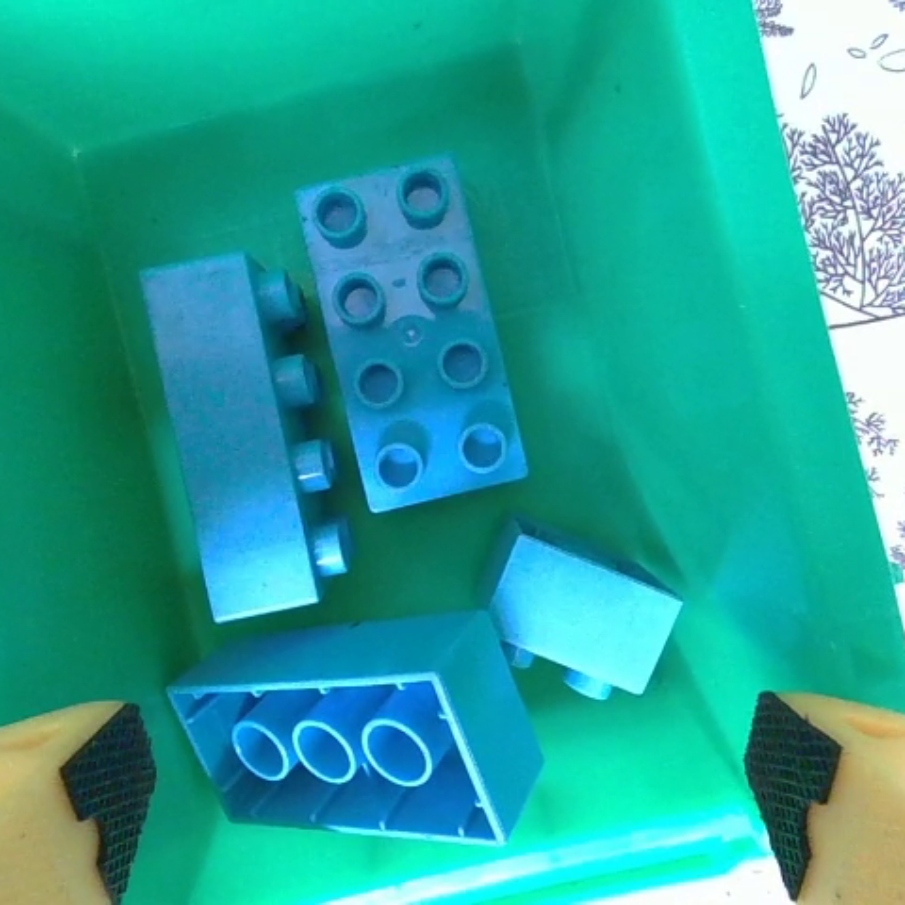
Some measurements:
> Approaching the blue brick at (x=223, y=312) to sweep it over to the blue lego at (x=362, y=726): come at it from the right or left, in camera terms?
left
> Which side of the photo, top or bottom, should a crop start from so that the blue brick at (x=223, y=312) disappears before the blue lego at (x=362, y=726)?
top
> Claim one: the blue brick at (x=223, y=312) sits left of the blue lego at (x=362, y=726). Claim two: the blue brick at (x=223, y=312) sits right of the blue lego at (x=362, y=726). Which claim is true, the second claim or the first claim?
the first claim
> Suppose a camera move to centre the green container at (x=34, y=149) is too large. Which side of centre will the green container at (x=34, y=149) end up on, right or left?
right
